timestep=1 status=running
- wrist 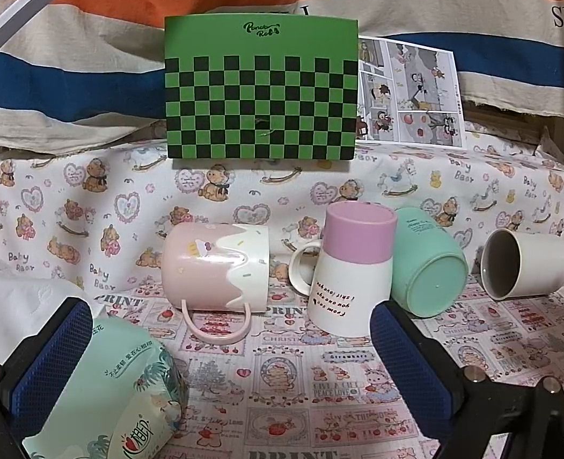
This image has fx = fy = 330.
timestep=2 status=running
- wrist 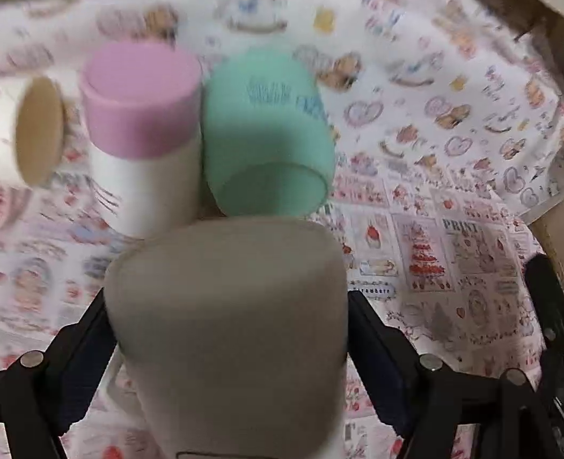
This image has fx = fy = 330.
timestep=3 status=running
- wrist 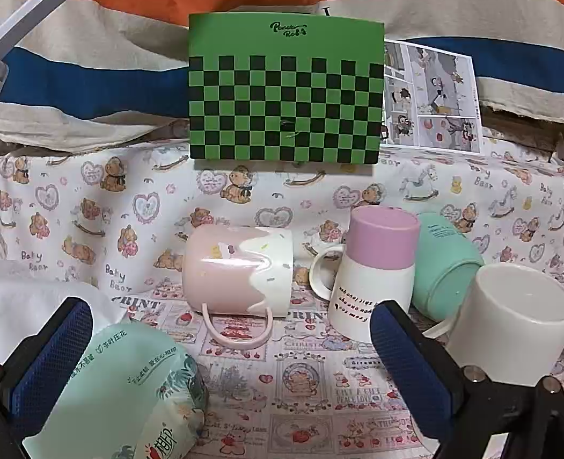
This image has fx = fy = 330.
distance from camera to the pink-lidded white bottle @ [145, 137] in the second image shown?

14.2 cm

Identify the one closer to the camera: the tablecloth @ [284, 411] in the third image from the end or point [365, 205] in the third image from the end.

the tablecloth @ [284, 411] in the third image from the end

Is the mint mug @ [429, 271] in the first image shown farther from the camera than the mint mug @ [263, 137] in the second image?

yes

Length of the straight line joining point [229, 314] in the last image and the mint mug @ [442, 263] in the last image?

20.2 cm

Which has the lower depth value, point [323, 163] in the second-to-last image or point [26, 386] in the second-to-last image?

point [26, 386] in the second-to-last image

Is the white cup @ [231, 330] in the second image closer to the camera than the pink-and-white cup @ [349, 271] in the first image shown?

yes

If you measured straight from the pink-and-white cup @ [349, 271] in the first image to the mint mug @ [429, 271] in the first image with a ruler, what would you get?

8.1 cm

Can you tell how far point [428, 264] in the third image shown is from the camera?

28.5 cm

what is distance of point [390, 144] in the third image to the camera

40.1 cm

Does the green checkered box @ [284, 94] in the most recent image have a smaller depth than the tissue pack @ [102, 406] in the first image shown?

no

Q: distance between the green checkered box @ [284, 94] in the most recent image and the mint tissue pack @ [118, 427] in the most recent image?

26.7 cm

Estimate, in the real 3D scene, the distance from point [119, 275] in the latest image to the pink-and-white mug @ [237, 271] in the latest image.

15.2 cm

